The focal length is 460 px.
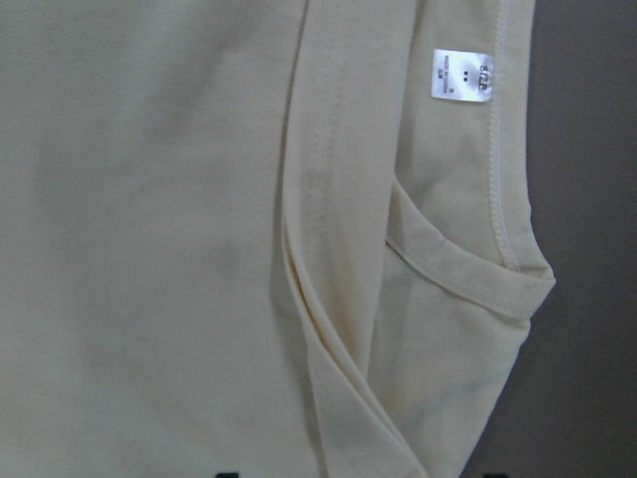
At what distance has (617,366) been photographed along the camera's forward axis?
19.3 centimetres

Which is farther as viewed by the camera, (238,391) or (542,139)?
(542,139)

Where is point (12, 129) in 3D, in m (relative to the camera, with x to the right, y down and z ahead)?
(-0.115, -0.040, 0.171)

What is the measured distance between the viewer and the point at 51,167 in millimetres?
172

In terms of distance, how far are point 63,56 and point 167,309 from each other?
104 mm

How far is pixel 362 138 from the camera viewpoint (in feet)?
0.603

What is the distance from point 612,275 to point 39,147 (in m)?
0.236

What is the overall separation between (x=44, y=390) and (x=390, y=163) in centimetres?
15.4

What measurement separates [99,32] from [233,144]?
66 mm

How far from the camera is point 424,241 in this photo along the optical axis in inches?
7.31

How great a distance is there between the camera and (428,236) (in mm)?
186

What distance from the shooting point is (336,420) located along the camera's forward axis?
0.580 feet

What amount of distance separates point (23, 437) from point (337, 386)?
0.114 metres

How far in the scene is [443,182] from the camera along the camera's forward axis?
18.9 centimetres

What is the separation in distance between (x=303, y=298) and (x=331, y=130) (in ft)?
0.221

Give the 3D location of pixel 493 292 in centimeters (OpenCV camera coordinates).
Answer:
(6.9, 2.2, 18.4)

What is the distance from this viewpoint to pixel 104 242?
0.567 ft

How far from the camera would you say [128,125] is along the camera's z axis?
0.578 feet

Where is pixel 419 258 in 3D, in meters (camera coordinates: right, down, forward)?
(0.040, 0.008, 0.186)
